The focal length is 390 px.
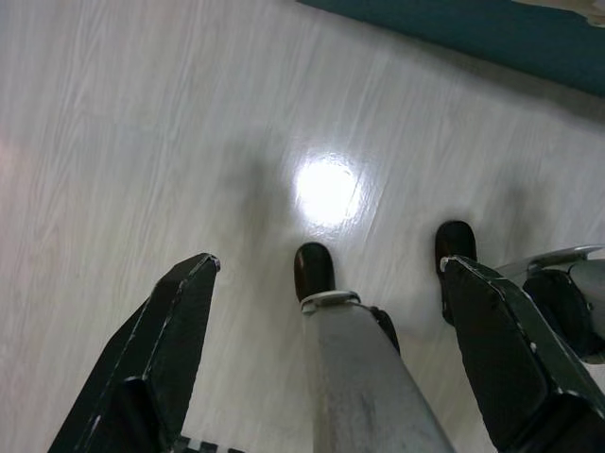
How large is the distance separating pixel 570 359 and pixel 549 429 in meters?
0.013

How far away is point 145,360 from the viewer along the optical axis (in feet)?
0.223

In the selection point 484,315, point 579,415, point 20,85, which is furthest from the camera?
point 20,85

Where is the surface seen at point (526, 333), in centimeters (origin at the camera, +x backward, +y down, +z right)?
(-7.4, 2.1, 4.2)

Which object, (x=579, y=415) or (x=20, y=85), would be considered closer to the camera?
(x=579, y=415)

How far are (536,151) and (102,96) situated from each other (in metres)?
0.706

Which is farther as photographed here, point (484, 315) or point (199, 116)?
point (199, 116)

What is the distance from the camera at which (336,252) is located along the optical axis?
648mm

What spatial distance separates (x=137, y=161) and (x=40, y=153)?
152mm

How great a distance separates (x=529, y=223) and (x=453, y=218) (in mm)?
133

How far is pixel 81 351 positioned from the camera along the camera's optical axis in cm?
64.9

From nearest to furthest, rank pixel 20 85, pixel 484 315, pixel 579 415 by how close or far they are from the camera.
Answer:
1. pixel 579 415
2. pixel 484 315
3. pixel 20 85

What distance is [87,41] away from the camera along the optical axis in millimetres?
591

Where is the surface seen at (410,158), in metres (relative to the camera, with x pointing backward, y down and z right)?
(-0.627, -0.112, 0.170)

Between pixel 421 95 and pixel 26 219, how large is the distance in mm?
662

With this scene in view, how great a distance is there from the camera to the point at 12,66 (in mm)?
588

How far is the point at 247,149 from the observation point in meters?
0.619

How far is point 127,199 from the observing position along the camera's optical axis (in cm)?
62.0

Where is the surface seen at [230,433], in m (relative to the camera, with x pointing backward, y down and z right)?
(-0.671, 0.363, -0.134)

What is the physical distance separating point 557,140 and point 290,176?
446 mm

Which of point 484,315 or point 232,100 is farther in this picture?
point 232,100

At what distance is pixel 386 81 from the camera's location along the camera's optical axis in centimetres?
60.2

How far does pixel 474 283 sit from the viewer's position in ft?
0.311
